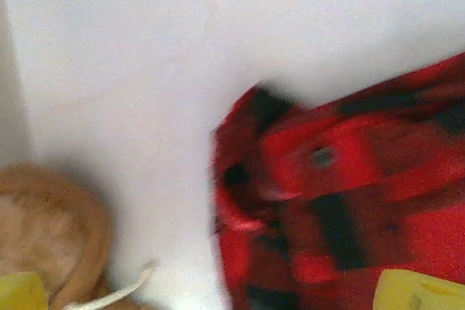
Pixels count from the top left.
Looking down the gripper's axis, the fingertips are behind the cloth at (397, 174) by 9.0cm.
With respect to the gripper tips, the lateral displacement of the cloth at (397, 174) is 8.9cm right.
